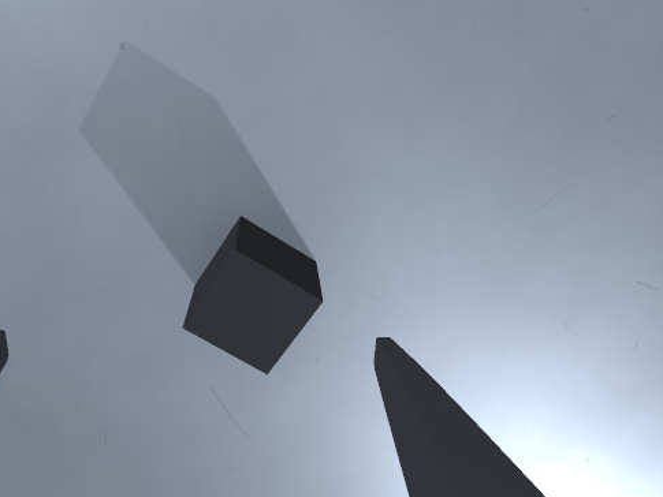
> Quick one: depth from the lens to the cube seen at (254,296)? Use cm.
I'd estimate 16.1 cm.
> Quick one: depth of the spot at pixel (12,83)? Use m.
Maybe 0.161 m.
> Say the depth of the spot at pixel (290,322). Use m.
Roughly 0.165 m.
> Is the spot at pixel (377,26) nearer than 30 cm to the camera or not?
Yes.
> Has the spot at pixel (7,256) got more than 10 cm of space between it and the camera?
Yes.
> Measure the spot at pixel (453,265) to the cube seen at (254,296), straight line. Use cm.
Around 7.0 cm.
